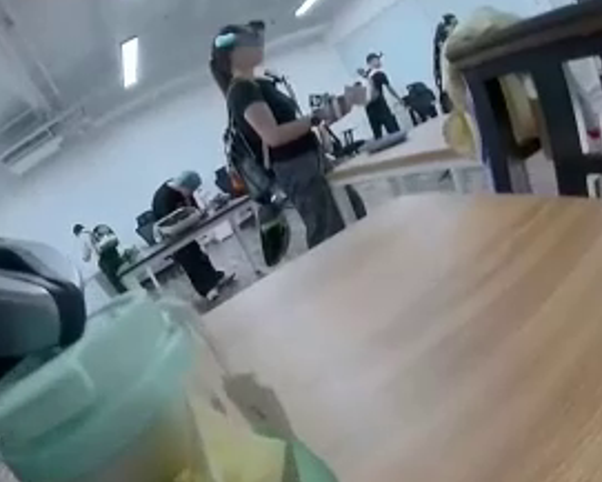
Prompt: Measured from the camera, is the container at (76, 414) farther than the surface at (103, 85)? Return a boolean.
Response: false

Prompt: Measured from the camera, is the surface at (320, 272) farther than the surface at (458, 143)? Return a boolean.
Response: false

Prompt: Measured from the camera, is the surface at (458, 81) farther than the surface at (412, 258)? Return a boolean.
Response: true

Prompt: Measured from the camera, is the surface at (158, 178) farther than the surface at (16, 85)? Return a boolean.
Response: true

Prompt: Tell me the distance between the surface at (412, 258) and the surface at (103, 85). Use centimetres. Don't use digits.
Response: four hundred eighty-eight centimetres

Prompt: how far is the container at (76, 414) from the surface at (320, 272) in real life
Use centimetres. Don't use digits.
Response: fifty-three centimetres

